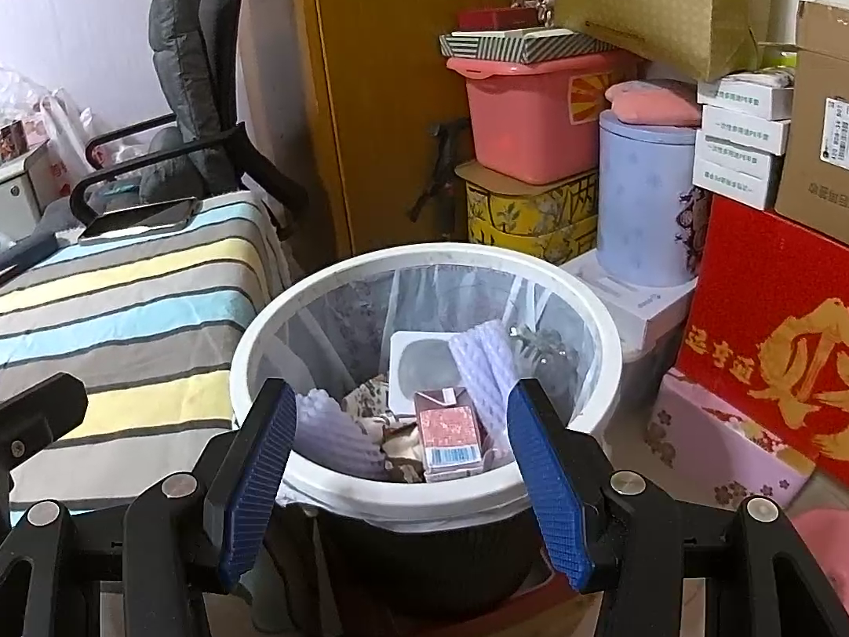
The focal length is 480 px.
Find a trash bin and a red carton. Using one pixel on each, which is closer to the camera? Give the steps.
Trash bin: at (604, 403), depth ≈ 21.9 cm
Red carton: at (447, 434), depth ≈ 26.8 cm
Depths: 21.9 < 26.8
Closer: trash bin
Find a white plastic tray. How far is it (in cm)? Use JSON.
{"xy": [420, 360], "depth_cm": 34.3}
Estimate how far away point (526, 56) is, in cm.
59.7
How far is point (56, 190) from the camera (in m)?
1.037
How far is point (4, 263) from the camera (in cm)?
44.7
